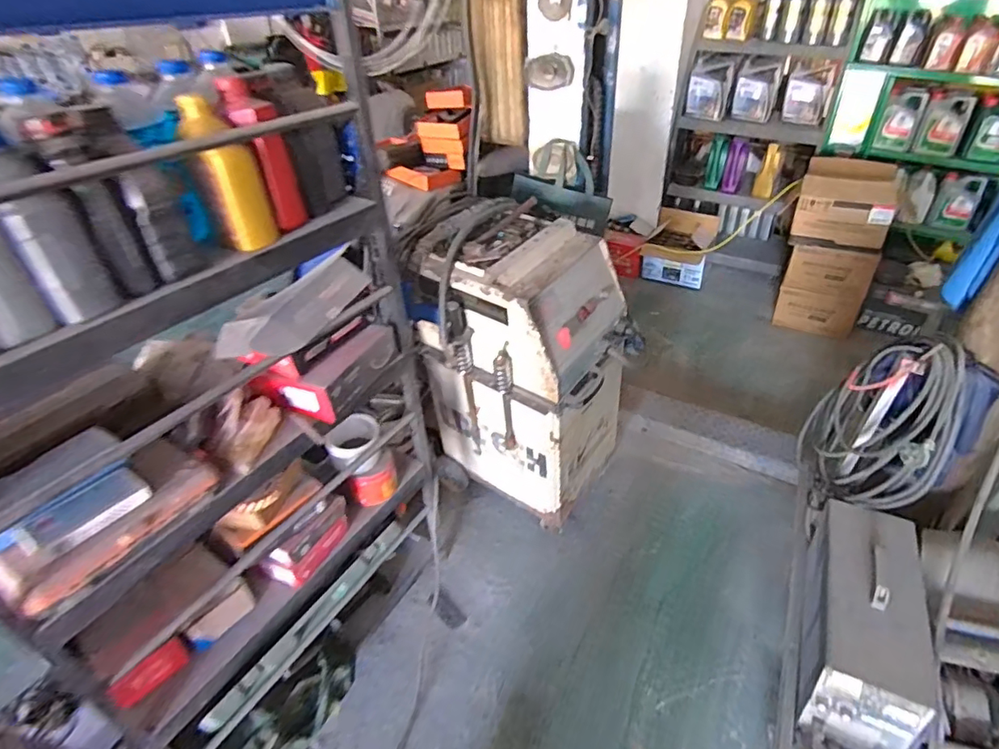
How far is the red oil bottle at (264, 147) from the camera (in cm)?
83.8
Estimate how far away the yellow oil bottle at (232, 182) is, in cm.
80.0
